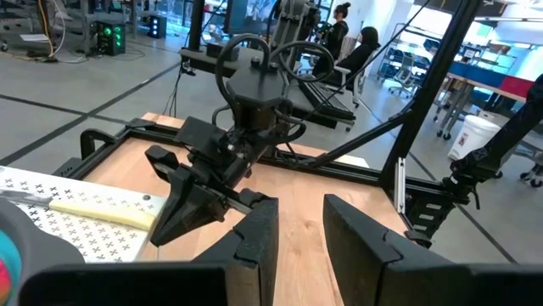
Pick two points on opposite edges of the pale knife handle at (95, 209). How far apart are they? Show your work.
Physical size ≈ 11.3 cm
Edge pixels: (53, 200), (153, 222)
Size in the image = sqrt((153 - 53)^2 + (222 - 200)^2) = 102 px
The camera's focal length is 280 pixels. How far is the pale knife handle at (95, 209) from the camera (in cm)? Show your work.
Distance = focal length * physical size / size in the image = 280 * 11.3 / 102 = 31.0 cm
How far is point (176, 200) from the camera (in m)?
0.310
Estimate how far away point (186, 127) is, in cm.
29.8
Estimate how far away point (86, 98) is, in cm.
287.9
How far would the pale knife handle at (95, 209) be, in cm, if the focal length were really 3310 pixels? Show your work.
Distance = focal length * physical size / size in the image = 3310 * 11.3 / 102 = 366.7 cm
